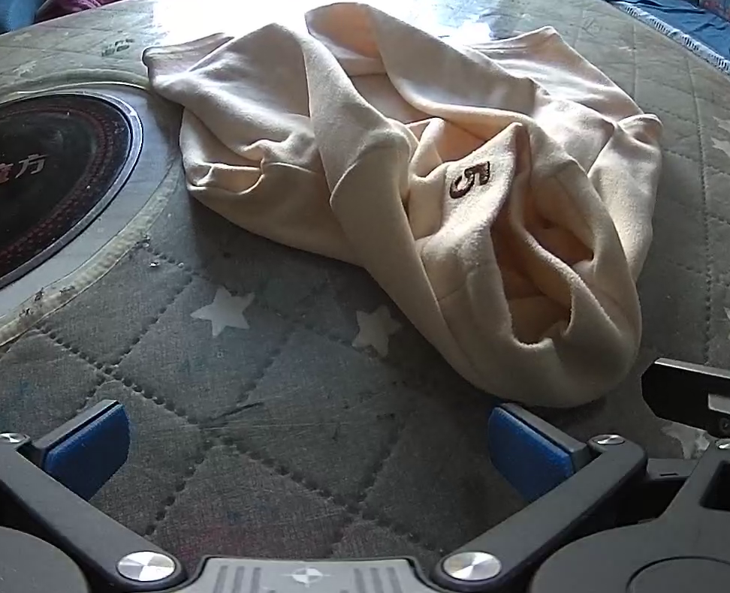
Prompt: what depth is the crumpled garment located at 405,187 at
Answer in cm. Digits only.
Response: 20.3

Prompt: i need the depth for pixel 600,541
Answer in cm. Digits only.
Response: 6.5

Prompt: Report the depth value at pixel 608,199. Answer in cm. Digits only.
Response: 23.0

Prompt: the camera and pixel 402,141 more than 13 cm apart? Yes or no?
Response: yes

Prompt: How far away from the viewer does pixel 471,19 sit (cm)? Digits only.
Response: 44.2

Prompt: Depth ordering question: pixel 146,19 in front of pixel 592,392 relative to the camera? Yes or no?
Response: no

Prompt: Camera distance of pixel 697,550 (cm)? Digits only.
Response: 6.0

